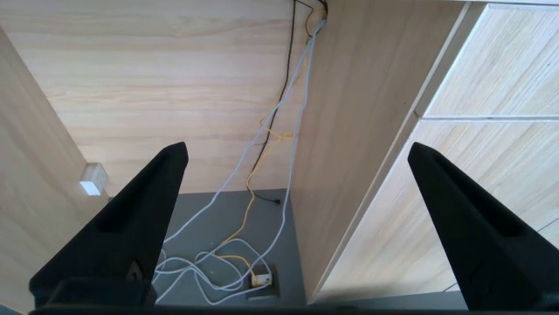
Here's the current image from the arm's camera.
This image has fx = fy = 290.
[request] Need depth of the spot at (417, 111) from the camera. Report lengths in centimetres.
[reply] 34.1 centimetres
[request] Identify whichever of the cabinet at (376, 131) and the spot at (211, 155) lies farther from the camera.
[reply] The spot at (211, 155)
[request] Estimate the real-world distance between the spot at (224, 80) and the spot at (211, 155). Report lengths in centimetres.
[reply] 29.3 centimetres
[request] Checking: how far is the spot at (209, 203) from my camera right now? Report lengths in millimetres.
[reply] 1119 millimetres
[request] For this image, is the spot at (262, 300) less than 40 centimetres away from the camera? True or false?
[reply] False
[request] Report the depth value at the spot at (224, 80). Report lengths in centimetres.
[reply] 80.4 centimetres
